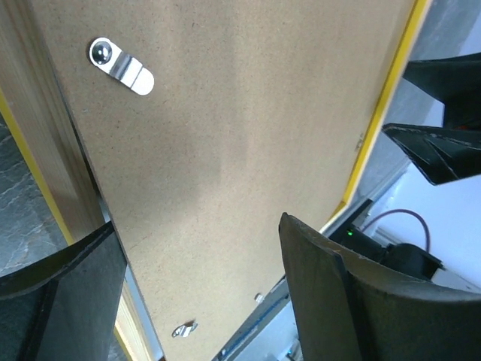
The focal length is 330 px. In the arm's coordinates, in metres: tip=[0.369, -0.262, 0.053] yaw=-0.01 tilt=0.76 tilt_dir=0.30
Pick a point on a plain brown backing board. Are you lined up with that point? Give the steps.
Plain brown backing board: pixel (225, 150)
Going straight down, the gripper lands at: (177, 200)
Offset right in the image ≈ 0.034 m
Offset up in the image ≈ 0.013 m
Image right, in the arm's axes = (cos(yaw), sin(yaw)) = (cos(-0.01), sin(-0.01)) = (1.000, -0.010)
Image up, in the arm's axes = (-sin(yaw), cos(yaw)) = (0.010, 1.000)
Move = offset right · image right + offset up · image up = 0.034 · (1.000, -0.010) + 0.013 · (0.010, 1.000) = (0.034, 0.013) m
Target = tip + move = (0.369, -0.262) + (0.034, 0.013) = (0.403, -0.249) m
Distance to move = √(0.034² + 0.013²) = 0.036 m
Lined up (within 0.02 m)? 0.036 ≥ 0.02, so no
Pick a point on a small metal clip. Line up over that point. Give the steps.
Small metal clip: pixel (112, 60)
Going straight down, the gripper lands at: (177, 200)
Offset right in the image ≈ -0.022 m
Offset up in the image ≈ 0.074 m
Image right, in the arm's axes = (cos(yaw), sin(yaw)) = (cos(-0.01), sin(-0.01)) = (1.000, -0.010)
Image up, in the arm's axes = (-sin(yaw), cos(yaw)) = (0.010, 1.000)
Move = offset right · image right + offset up · image up = -0.022 · (1.000, -0.010) + 0.074 · (0.010, 1.000) = (-0.021, 0.074) m
Target = tip + move = (0.369, -0.262) + (-0.021, 0.074) = (0.348, -0.188) m
Distance to move = √((-0.021)² + 0.074²) = 0.077 m
Lined up before moving (within 0.02 m)? 0.077 ≥ 0.02, so no
